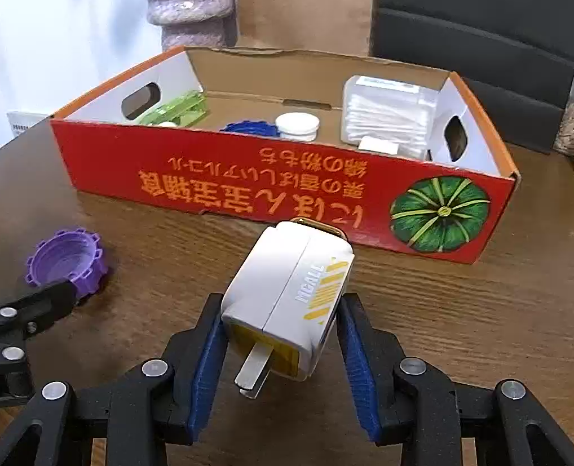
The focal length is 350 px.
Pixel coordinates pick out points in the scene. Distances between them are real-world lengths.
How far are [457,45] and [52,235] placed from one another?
43.7cm

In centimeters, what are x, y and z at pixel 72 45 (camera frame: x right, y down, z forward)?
(-50.8, -43.3, 61.0)

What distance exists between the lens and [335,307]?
0.104 meters

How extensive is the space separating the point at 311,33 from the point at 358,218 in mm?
317

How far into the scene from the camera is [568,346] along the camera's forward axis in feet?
0.500

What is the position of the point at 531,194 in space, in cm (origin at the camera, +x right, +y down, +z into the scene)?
(23.5, -3.3, 27.0)

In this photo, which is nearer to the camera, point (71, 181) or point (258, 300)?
point (258, 300)

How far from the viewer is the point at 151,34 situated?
0.542 meters

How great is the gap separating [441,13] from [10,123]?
1.295 m

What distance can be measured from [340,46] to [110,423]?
0.449 metres

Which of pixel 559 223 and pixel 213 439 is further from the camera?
pixel 559 223

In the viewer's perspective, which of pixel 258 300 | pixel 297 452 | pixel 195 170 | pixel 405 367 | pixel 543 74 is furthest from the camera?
pixel 543 74

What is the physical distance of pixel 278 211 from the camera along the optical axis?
0.215 m

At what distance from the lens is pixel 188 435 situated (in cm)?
6.3

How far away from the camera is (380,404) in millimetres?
68

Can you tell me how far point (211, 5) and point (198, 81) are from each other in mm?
119

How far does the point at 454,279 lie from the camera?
0.198 metres

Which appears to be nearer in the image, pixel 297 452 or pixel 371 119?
pixel 297 452

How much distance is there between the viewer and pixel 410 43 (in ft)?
1.089

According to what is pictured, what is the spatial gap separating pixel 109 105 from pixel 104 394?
27.9 cm

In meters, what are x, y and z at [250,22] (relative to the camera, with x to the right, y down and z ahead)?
(-0.053, -0.303, 0.431)

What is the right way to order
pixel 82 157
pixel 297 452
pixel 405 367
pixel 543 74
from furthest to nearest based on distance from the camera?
pixel 543 74 > pixel 82 157 > pixel 297 452 > pixel 405 367

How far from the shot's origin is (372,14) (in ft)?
1.179
